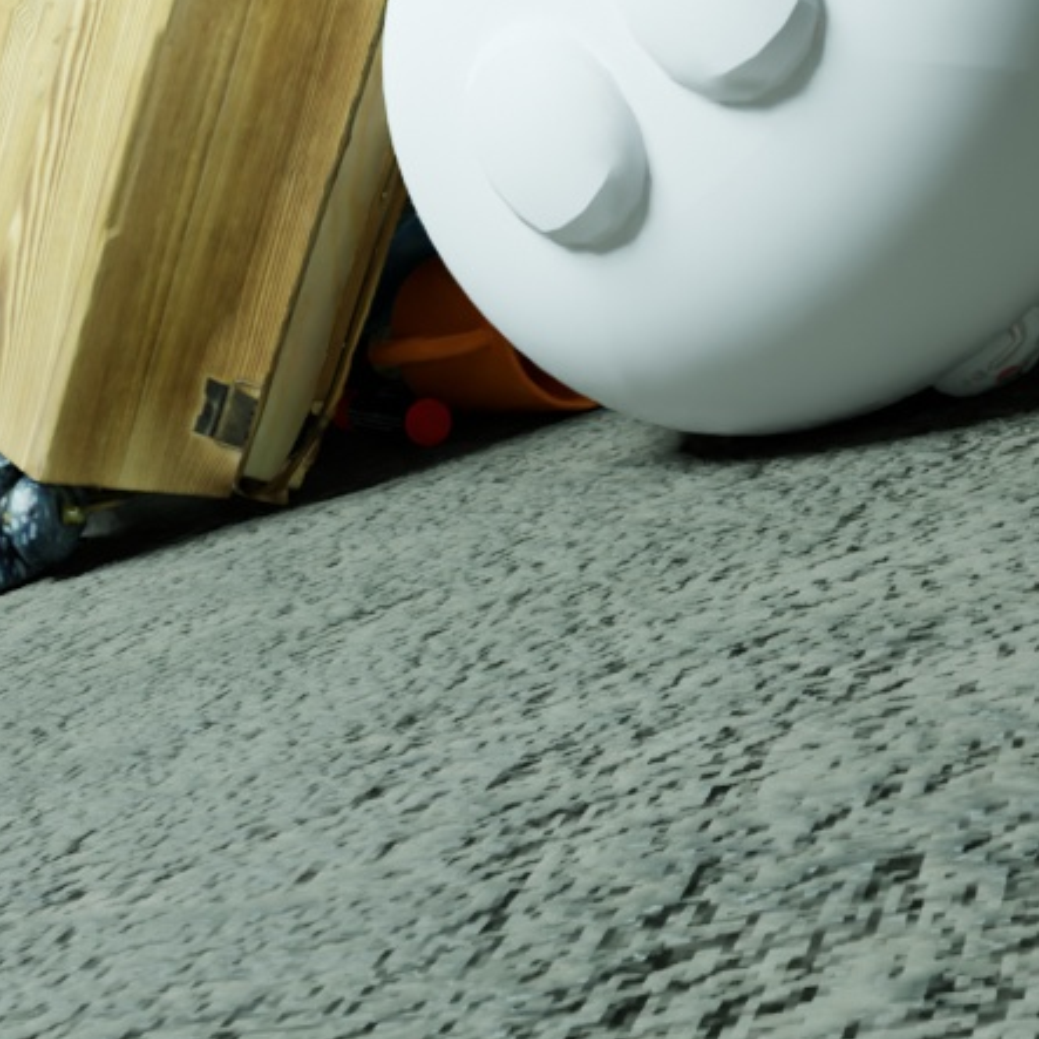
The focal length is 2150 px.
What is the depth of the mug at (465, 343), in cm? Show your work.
Edges: (422, 261), (587, 410)
True span ≈ 10.0 cm
Span in pixels = √((587 - 422)² + (410 - 261)²) = 222 px
Distance from the camera = focal length × true span / span in pixels = 2150 × 10.0 / 222 = 96.8 cm
